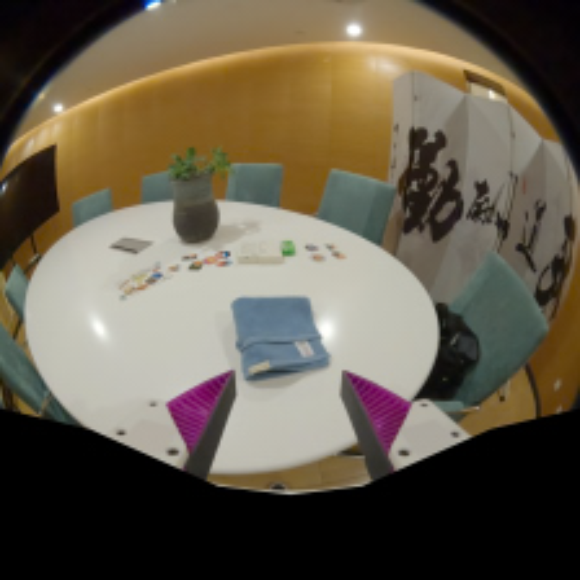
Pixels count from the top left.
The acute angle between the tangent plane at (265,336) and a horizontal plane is 16 degrees.
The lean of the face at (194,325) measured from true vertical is 90 degrees.
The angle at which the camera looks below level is 37 degrees.
